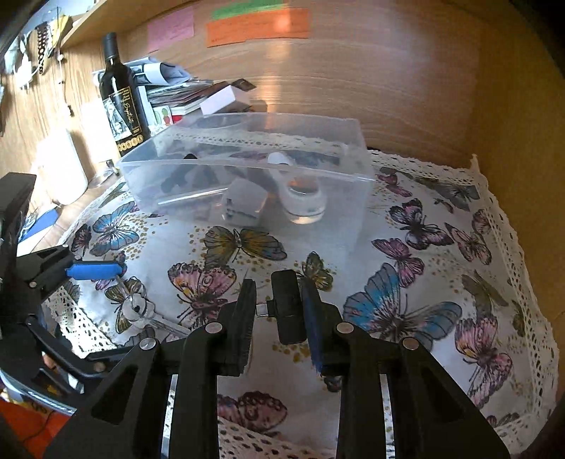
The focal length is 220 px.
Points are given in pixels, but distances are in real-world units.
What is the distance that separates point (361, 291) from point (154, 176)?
210mm

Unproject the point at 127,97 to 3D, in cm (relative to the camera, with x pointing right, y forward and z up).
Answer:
(-25.3, 24.7, 23.0)

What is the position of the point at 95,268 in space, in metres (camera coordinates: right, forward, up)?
(-0.166, 0.146, -0.031)

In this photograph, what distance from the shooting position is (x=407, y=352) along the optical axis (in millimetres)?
60

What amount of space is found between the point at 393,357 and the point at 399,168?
0.998 feet

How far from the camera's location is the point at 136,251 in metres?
0.189

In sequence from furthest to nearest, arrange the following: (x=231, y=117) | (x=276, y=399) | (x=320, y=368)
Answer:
(x=231, y=117) → (x=276, y=399) → (x=320, y=368)

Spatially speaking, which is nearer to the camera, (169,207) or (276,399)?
(276,399)

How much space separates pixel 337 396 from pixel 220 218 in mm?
179

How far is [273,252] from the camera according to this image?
18.2cm

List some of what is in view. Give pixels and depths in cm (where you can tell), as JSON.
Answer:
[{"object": "wine bottle", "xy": [120, 102], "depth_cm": 24.3}, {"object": "white box", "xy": [219, 99], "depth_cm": 31.7}, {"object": "small black USB adapter", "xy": [287, 307], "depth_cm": 11.4}, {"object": "white jug", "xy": [63, 170]}, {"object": "clear plastic bin", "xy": [247, 166]}]

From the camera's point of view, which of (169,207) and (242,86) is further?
(242,86)

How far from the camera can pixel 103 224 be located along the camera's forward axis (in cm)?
22.0

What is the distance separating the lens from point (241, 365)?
0.068 metres

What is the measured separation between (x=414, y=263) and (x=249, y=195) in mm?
158

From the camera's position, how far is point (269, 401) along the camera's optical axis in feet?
0.330

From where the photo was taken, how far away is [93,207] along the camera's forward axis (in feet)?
0.820

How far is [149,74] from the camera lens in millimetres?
256
